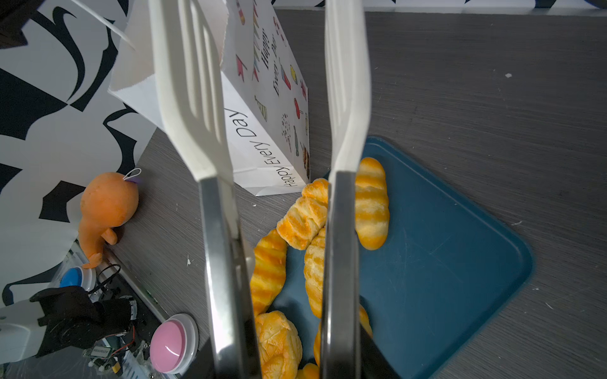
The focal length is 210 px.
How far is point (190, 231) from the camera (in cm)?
45.7
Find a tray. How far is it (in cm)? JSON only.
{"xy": [452, 263], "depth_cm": 27.7}
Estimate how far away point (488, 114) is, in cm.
31.3
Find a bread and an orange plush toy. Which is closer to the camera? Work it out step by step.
Bread: pixel (371, 190), depth: about 30.2 cm
Orange plush toy: pixel (110, 196), depth: about 46.2 cm
Depths: 30.2 < 46.2
Closer: bread
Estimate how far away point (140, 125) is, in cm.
62.7
